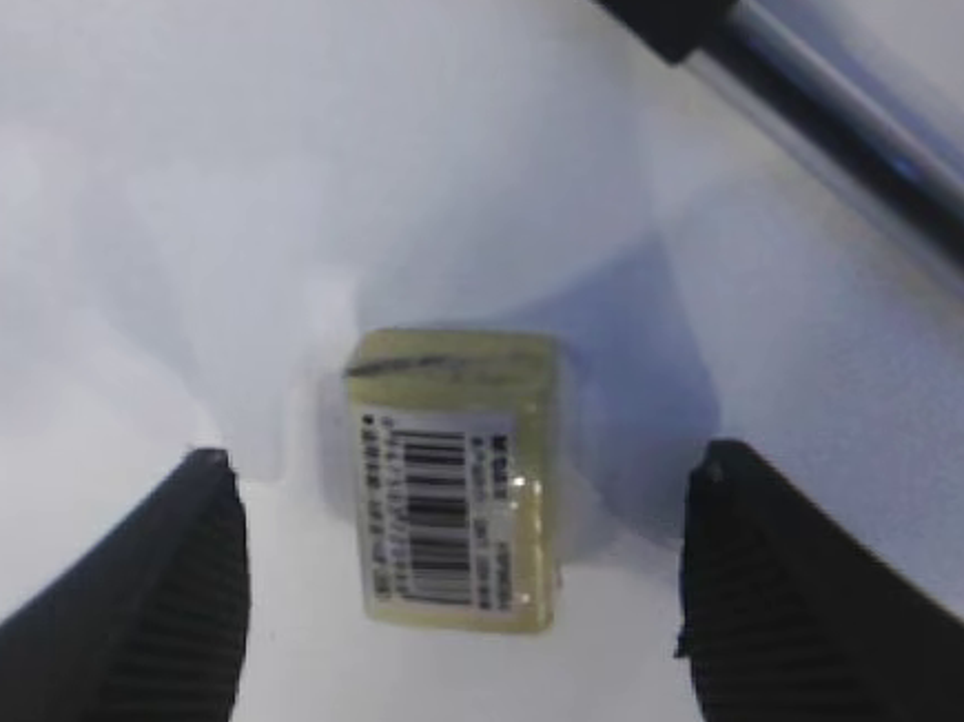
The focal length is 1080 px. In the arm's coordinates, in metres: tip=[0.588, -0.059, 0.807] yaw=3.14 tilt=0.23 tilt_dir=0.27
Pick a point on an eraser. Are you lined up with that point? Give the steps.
Eraser: pixel (448, 477)
Spot straight below the gripper: (458, 476)
Gap right in the image ≈ -0.001 m
Gap up in the image ≈ 0.001 m
Image right, in the arm's axes = (cos(yaw), sin(yaw)) = (cos(3.14), sin(3.14)) = (-1.000, 0.002)
Image up, in the arm's axes = (-sin(yaw), cos(yaw)) = (-0.002, -1.000)
Move = gap right × image right + gap up × image up = -0.001 × (-1.000, 0.002) + 0.001 × (-0.002, -1.000) = (0.001, -0.001) m
New position = tip + move = (0.588, -0.059) + (0.001, -0.001) = (0.589, -0.060) m
Length of the move = √(0.001² + (-0.001)²) = 0.001 m
Lined up (within 0.02 m)? 0.001 < 0.02, so yes
